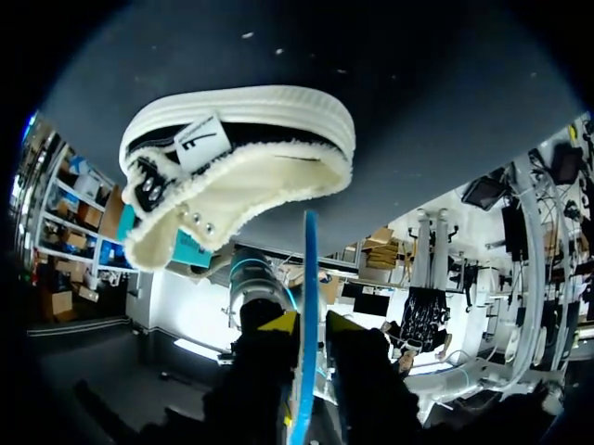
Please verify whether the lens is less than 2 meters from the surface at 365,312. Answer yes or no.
No.
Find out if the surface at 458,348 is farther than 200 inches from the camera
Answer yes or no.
No.
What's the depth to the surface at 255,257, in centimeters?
About 40.8 centimeters.
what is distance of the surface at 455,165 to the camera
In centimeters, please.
About 13.1 centimeters.
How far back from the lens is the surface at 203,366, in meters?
About 2.718 meters.
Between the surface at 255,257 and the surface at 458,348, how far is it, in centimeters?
About 443.0 centimeters.
